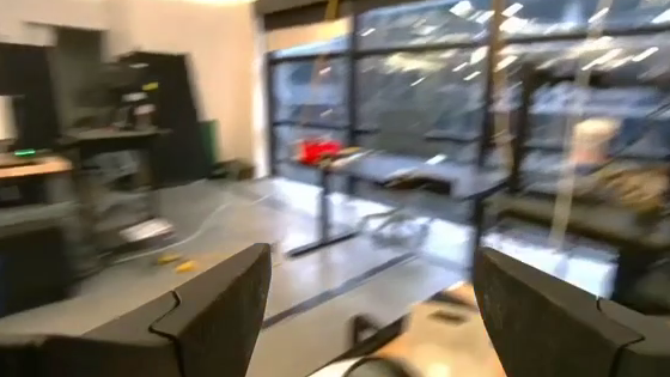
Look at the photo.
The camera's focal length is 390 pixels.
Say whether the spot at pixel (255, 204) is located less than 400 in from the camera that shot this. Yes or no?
Yes.
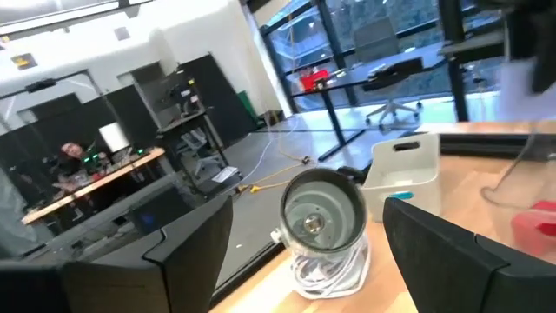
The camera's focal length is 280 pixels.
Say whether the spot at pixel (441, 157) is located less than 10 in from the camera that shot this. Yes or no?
No.
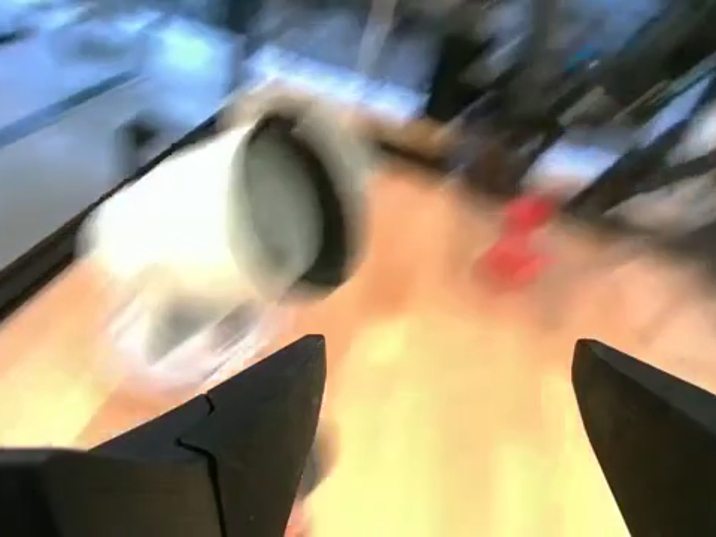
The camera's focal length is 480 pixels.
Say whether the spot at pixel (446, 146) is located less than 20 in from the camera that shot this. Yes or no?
No.
